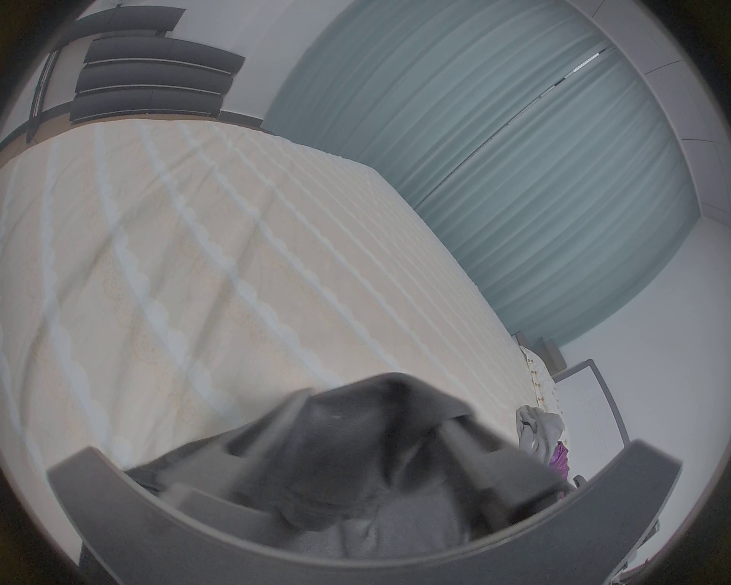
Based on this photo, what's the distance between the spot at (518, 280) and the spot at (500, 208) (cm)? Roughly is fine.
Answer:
53 cm.
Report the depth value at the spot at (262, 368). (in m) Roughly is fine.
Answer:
0.14 m.
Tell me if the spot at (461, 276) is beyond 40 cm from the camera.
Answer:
Yes.
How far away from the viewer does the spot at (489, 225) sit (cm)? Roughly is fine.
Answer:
113 cm.
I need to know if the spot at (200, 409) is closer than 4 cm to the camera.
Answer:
No.
